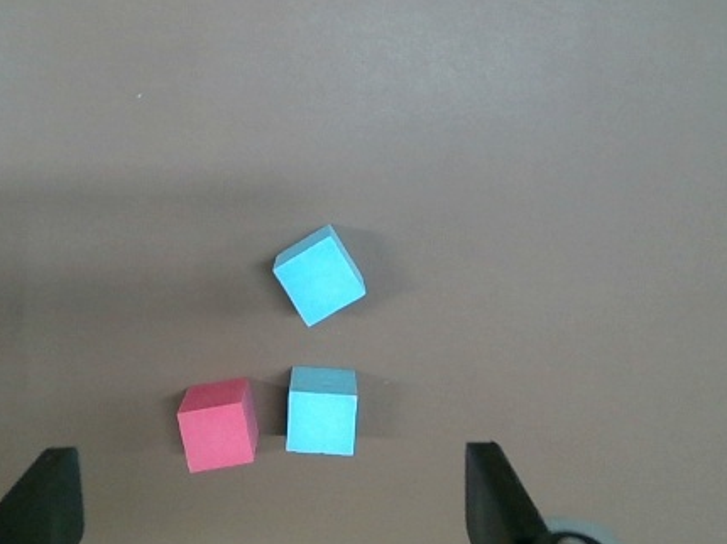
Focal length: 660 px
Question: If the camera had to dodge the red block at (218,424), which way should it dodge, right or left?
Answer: right

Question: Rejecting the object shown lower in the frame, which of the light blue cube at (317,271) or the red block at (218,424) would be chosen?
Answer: the light blue cube

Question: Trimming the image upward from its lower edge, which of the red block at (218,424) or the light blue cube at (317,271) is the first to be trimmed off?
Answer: the red block

